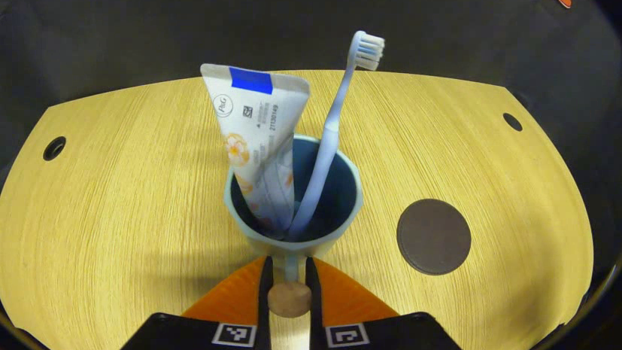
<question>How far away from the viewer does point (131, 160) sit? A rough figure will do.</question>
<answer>roughly 9 in</answer>
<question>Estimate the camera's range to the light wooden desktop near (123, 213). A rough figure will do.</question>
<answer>roughly 8 in</answer>
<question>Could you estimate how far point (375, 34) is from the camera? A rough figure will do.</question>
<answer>roughly 12 in</answer>
